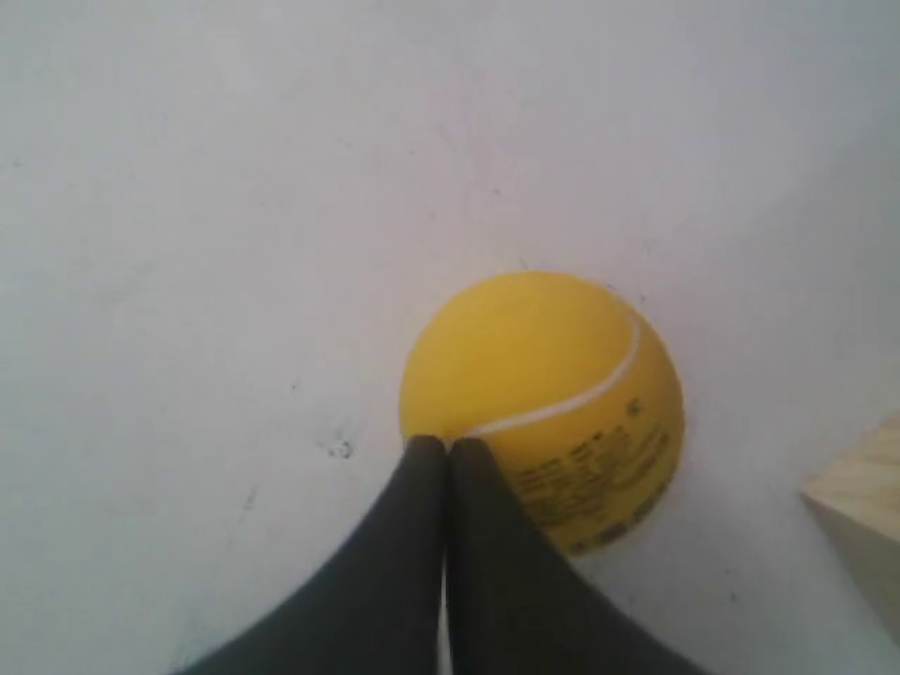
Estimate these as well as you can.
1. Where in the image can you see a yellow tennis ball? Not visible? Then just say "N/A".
x=549, y=381
